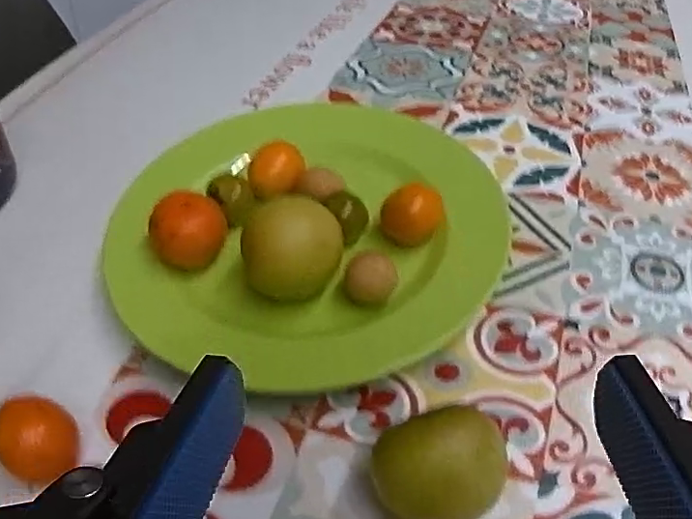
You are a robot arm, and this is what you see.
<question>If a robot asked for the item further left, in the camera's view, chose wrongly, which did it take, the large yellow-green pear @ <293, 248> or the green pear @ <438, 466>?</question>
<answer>the green pear</answer>
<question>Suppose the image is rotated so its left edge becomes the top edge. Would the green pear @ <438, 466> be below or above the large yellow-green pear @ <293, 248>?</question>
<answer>below</answer>
